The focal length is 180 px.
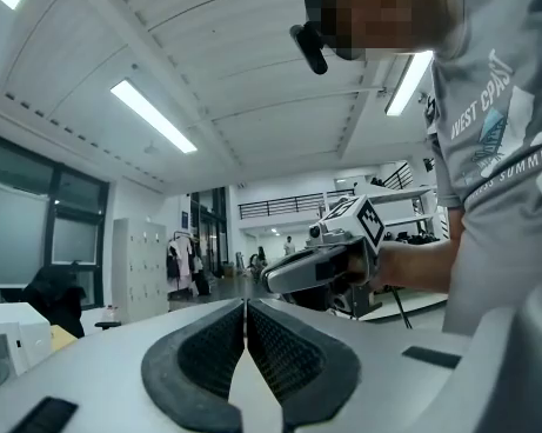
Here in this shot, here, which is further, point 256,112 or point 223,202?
point 223,202

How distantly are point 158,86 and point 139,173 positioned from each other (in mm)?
1759

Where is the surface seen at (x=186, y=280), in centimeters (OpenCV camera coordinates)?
(-164.5, 128.5, 316.8)

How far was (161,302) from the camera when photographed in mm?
2288

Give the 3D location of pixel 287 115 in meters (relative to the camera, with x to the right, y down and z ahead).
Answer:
(0.225, -1.223, 2.029)

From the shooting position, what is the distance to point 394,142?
107.68 inches

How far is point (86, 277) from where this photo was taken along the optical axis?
1633mm

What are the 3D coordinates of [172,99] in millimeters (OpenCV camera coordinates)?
(-974, -1213, 1459)

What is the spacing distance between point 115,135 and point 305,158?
2910mm

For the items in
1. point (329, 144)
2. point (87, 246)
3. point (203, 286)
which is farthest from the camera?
point (203, 286)

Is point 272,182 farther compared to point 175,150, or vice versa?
point 272,182

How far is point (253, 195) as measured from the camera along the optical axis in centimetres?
390.1

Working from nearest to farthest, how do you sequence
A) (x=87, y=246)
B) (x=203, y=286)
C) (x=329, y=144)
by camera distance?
(x=87, y=246)
(x=329, y=144)
(x=203, y=286)

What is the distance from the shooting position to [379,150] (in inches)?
113.47

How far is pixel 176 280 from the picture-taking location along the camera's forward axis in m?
2.945

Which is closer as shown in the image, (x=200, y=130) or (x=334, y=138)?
(x=200, y=130)

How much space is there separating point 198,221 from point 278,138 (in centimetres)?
242.9

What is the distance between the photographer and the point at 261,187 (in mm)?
3909

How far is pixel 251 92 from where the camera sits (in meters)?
1.597

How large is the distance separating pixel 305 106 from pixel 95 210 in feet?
10.557

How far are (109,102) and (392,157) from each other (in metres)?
4.113

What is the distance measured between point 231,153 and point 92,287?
289.3 centimetres

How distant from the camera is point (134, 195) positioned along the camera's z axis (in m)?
2.398
